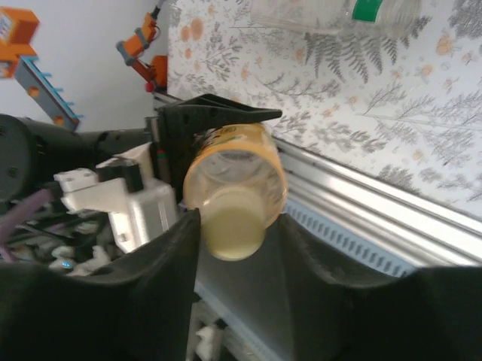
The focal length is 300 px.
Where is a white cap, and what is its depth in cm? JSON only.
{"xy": [233, 214], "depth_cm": 14.0}
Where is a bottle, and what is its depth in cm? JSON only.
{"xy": [387, 18], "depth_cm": 30.0}
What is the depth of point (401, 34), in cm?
31.0
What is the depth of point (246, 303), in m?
0.676
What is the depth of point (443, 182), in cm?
34.0
